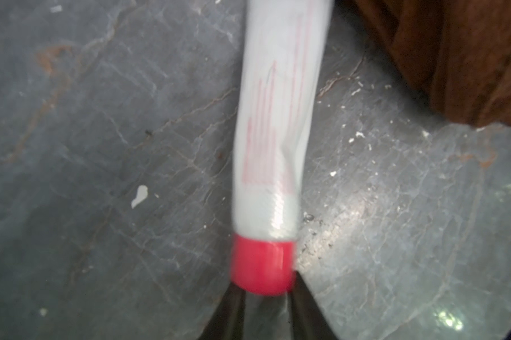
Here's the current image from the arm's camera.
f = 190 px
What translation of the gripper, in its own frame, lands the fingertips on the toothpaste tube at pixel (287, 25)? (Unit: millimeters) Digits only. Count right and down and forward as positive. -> [10, -104, 44]
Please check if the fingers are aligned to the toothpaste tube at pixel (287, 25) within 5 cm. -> No
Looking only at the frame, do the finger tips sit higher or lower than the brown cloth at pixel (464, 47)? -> Lower
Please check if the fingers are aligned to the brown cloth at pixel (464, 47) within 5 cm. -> No
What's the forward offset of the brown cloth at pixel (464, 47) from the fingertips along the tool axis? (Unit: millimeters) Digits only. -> 25
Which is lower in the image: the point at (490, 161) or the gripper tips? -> The gripper tips
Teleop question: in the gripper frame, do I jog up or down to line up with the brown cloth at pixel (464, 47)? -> up
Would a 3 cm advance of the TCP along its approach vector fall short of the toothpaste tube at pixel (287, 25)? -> Yes
